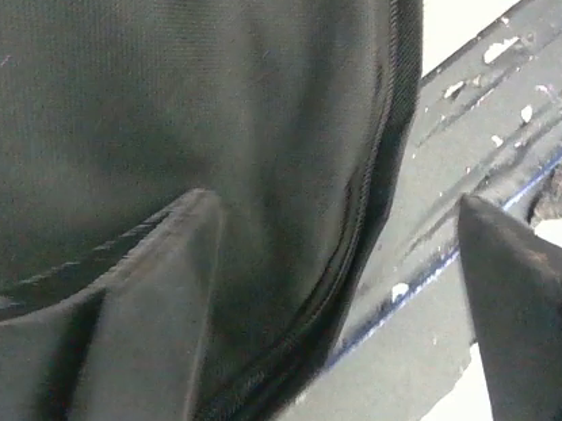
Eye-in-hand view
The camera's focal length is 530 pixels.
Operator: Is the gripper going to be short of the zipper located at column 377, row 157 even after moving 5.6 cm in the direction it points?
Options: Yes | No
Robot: No
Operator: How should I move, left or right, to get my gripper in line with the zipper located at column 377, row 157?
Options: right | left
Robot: right
